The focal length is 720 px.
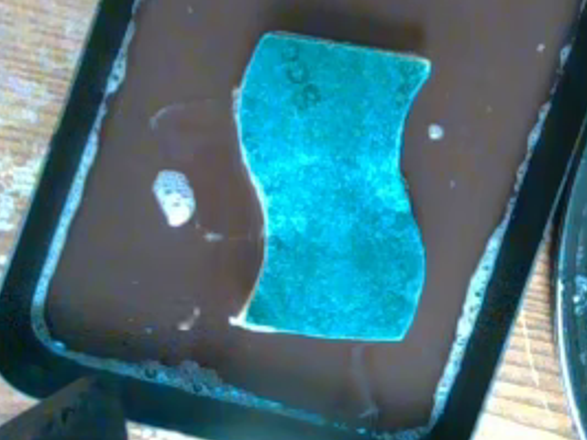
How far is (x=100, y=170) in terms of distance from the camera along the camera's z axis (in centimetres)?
29.7

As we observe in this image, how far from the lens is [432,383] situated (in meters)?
0.320

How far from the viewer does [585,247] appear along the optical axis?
0.309 m

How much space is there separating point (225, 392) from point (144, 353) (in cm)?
3.7

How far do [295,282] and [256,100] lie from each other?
77 mm

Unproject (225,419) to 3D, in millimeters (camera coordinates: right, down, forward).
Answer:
(-26, 80, 304)

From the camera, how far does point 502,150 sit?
30.3 cm

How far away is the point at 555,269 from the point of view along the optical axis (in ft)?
1.006

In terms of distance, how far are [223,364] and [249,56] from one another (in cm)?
12.9

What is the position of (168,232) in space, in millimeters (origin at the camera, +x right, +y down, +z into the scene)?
(-49, 4, 303)

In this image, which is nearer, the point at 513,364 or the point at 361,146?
the point at 361,146

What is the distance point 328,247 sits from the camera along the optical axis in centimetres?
29.5

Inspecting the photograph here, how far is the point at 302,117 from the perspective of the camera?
0.278 meters

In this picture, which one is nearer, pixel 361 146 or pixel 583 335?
pixel 361 146

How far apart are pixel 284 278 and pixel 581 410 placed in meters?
0.149

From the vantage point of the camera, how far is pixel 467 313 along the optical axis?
31.5 centimetres

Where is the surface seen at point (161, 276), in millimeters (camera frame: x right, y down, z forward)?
(-52, 22, 306)

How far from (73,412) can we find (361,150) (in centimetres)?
20.6

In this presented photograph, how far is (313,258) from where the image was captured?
0.298m

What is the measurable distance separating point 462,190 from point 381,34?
76mm
